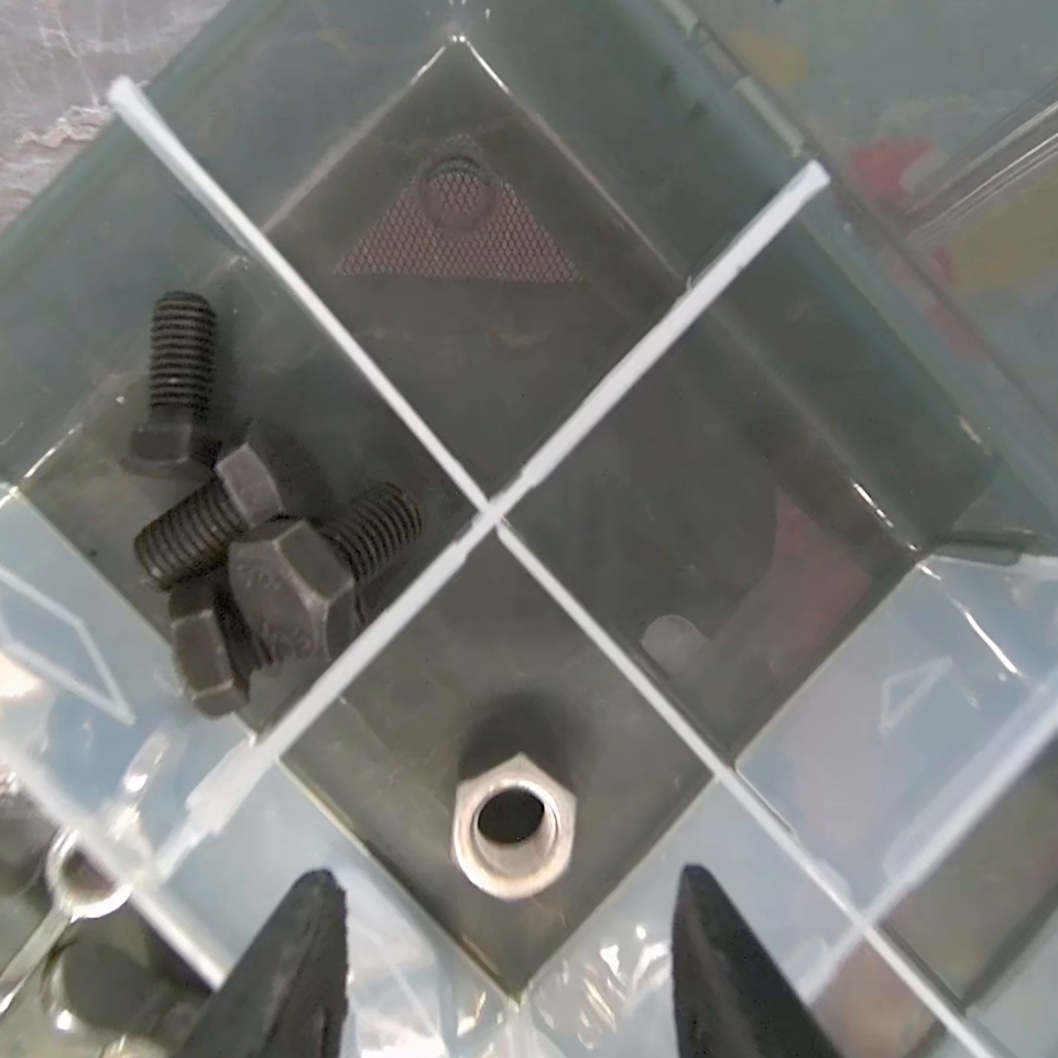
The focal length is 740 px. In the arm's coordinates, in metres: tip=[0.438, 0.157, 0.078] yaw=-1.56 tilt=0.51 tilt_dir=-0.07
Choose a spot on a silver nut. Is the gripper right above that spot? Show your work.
Silver nut: pixel (513, 815)
Going straight down, the gripper lands at: (490, 801)
Error right in the image ≈ 0.005 m
Error up in the image ≈ -0.006 m
Image right, in the arm's axes = (cos(yaw), sin(yaw)) = (cos(-1.56), sin(-1.56)) = (0.011, -1.000)
Image up, in the arm's axes = (-sin(yaw), cos(yaw)) = (1.000, 0.011)
Move = error right · image right + error up · image up = 0.005 · (0.011, -1.000) + (-0.006) · (1.000, 0.011) = (-0.006, -0.005) m
New position = tip + move = (0.438, 0.157) + (-0.006, -0.005) = (0.432, 0.152) m
Distance to move = √((-0.006)² + (-0.005)²) = 0.008 m
Lined up (within 0.02 m)? 0.008 < 0.02, so yes
